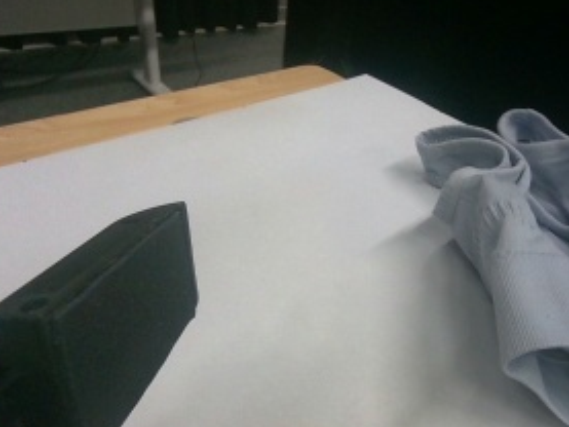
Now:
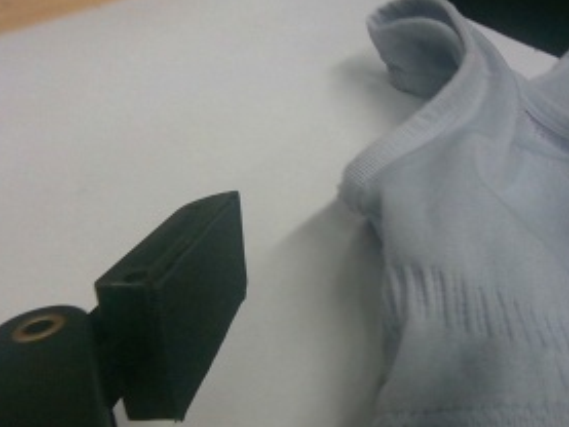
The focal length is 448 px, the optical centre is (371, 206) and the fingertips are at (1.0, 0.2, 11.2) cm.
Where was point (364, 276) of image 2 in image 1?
[447, 275]
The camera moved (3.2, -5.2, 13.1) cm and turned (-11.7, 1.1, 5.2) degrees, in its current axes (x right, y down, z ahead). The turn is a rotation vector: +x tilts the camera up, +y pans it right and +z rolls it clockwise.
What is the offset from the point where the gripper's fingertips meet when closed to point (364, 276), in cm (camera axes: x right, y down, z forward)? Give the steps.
Same point in image 1: (447, 275)
Lens distortion: small
Corrected for the turn = (447, 275) rotated by (11.7, -1.1, -5.2) degrees = (439, 176)
Disparity in y = 176 − 276 = -100 px
Pixels from centre = 176 − 206 = -30 px
Depth = (focal length × move down − pixels from centre × move ahead) / disparity = (448 × (-5.2) − (-30) × 13.1) / (-100) = (-2329.6 − (-393)) / (-100) = -1936.6 / (-100) = 19.4 cm
Right of the camera = (x − centre x) × depth / focal length = (364 − 371) × 19.4 / 448 = -0.3 cm
Down from the camera = (y − centre y) × depth / focal length = (276 − 206) × 19.4 / 448 = 3.0 cm
From the fingertips = (right, down, depth) − fingertips = (-0.3, 3.0, 19.4) − (1.0, 0.2, 11.2) = (-1.3, 2.8, 8.2) cm
If I closed now, would that point be between the fingertips? no
